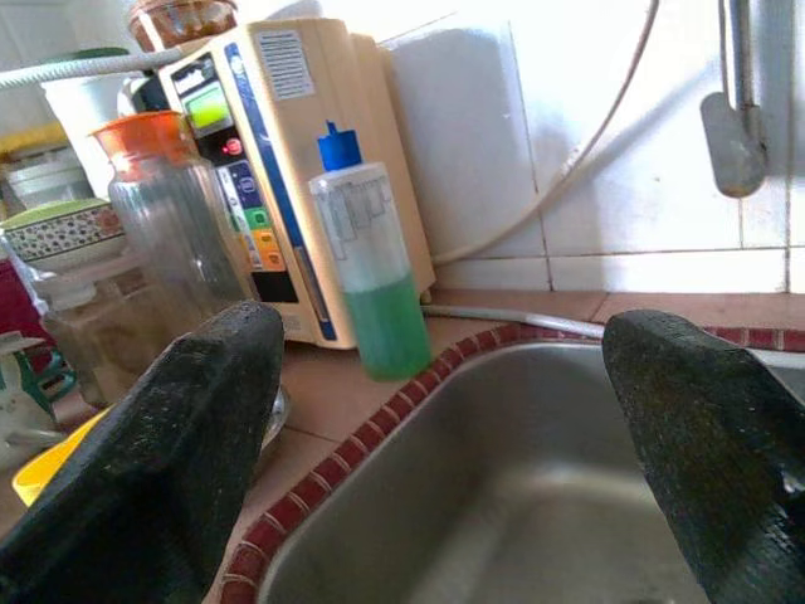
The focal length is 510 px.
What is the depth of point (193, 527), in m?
0.06
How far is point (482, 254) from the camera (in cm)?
52.1
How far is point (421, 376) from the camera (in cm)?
40.6
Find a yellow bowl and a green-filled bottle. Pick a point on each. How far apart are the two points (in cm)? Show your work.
Yellow bowl: at (34, 475), depth ≈ 29.6 cm
Green-filled bottle: at (356, 206), depth ≈ 36.1 cm
Difference across the image ≈ 25.0 cm
Depth difference = 36.1 − 29.6 = 6.5 cm
Straight-line distance = √(difference across the image² + depth difference²) = √(25.0² + 6.5²) = 25.8 cm
